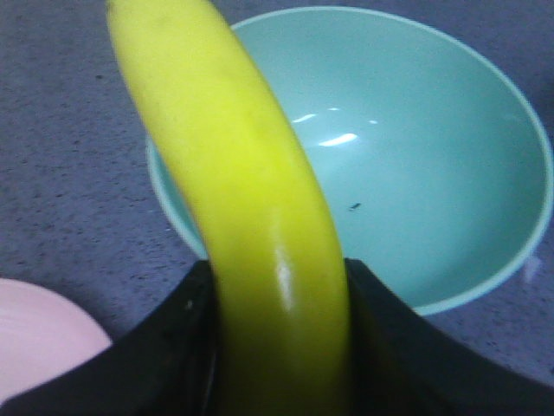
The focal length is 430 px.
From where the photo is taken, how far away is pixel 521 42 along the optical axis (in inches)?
17.22

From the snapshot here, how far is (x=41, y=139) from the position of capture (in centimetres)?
30.6

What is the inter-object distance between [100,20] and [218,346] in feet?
1.291

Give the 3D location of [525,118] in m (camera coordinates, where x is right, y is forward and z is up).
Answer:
(0.129, 0.224, 0.038)

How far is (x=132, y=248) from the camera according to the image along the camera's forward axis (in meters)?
0.266

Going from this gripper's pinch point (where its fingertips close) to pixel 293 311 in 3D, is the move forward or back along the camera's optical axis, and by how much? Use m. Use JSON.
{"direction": "back", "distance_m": 0.027}

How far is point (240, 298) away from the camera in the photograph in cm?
9.4

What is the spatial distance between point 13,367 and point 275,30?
23.8 cm

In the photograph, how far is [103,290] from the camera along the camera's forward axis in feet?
0.816

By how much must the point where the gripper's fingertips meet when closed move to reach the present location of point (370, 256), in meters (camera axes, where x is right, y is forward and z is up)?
(0.057, 0.145, -0.007)

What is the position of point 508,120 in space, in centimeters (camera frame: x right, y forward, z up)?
(12.5, 23.4, 3.8)

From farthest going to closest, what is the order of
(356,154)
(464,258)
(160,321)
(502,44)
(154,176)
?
(502,44) → (356,154) → (464,258) → (154,176) → (160,321)

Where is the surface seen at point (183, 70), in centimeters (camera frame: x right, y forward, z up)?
(-2.4, 10.9, 3.0)

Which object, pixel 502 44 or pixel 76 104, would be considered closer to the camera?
pixel 76 104

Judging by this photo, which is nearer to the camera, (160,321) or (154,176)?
(160,321)

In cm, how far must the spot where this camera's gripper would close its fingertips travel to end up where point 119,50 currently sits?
8.5

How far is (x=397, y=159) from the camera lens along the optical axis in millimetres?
295

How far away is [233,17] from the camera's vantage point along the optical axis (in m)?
0.411

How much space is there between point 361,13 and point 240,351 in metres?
0.250

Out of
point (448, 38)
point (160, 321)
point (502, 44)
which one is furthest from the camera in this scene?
point (502, 44)

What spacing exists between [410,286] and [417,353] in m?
0.175

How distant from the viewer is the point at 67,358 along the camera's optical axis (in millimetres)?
216

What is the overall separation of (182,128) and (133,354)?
0.181 feet

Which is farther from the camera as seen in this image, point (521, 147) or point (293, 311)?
point (521, 147)

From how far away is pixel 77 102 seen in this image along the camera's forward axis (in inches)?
12.98

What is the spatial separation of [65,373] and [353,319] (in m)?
0.058

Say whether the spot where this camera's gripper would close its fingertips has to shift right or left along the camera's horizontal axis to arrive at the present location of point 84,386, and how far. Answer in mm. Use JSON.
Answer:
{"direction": "left", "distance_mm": 27}
